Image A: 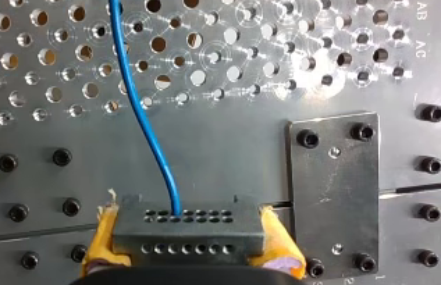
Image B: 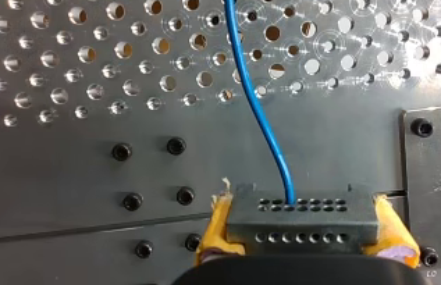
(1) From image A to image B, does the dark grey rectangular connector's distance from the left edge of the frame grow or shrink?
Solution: grow
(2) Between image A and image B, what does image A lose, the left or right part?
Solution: left
